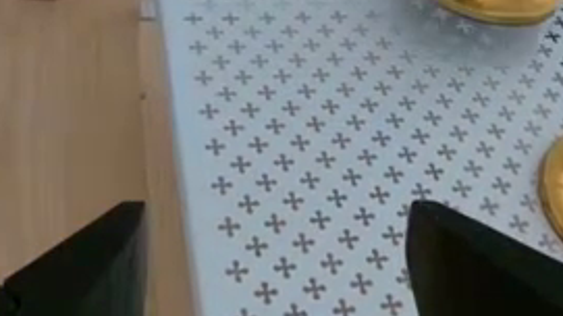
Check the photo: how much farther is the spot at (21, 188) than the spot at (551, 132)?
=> 9.1 cm
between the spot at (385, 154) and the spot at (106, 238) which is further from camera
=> the spot at (385, 154)
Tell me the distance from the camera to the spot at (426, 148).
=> 25.9 cm
